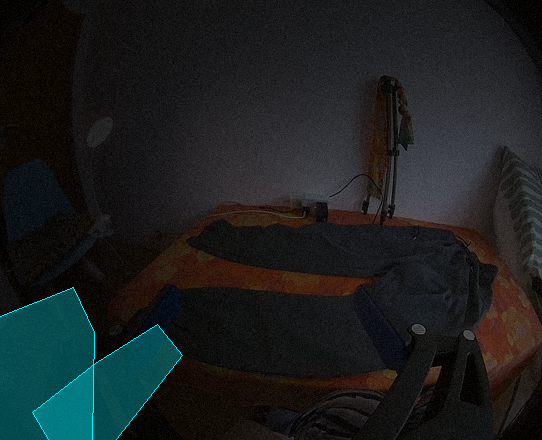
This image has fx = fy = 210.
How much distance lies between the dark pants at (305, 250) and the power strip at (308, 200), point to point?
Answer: Approx. 22.4 cm
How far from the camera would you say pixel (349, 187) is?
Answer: Approx. 66.6 cm
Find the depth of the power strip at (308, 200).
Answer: Approx. 65.2 cm
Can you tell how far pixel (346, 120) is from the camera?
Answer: Approx. 56.8 cm
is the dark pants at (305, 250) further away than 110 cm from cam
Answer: No
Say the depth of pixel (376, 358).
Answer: Approx. 21.4 cm
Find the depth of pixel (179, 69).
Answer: Approx. 60.8 cm
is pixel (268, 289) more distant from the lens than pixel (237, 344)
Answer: Yes
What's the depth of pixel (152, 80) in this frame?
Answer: Approx. 65.1 cm
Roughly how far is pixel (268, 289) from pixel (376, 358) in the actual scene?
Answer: Approx. 23.3 cm
